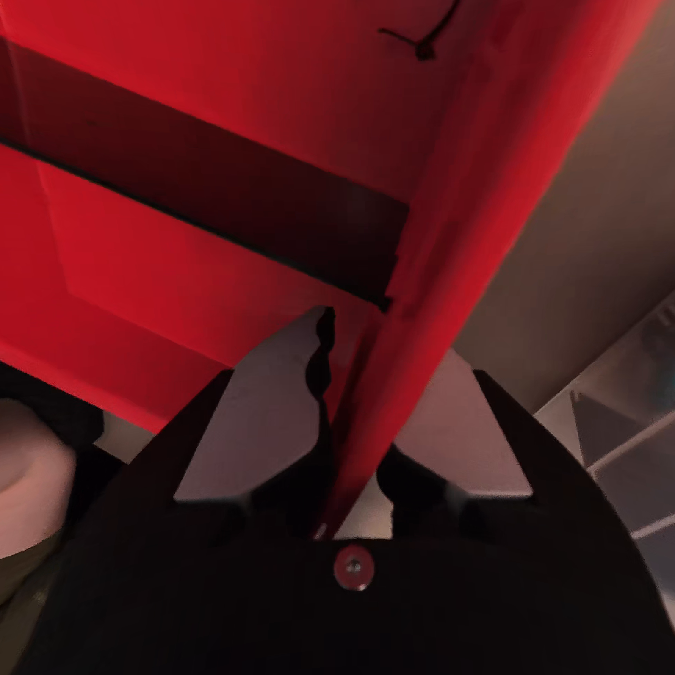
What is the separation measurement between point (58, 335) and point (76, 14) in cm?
15.2

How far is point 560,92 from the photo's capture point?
3.7cm

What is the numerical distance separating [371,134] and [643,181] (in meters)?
0.090

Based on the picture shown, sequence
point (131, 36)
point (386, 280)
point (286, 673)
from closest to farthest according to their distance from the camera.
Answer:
point (286, 673), point (386, 280), point (131, 36)

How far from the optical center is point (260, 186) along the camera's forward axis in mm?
108

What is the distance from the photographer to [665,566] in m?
0.068

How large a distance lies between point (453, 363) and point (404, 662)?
2.67 inches

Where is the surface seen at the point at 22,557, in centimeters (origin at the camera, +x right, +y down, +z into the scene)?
(-30.5, 21.4, 36.5)

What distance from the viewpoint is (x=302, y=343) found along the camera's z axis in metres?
0.106

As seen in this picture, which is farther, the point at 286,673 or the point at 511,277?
the point at 511,277

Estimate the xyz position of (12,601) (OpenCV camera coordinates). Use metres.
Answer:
(-0.304, 0.249, 0.354)

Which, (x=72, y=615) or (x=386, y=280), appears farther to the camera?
(x=386, y=280)

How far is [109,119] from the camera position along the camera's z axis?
116 mm

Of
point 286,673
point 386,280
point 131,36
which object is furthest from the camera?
point 131,36

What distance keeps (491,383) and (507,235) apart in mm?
53

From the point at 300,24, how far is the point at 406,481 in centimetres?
14.0

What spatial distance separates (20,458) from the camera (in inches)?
12.68

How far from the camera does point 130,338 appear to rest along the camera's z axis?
21.3 cm

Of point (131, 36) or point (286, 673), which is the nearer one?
point (286, 673)

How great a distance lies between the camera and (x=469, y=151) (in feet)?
0.197

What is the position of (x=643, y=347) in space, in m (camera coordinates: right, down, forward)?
(0.116, 0.003, 0.120)

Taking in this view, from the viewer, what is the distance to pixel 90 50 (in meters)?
0.137

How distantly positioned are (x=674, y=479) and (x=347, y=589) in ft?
0.277
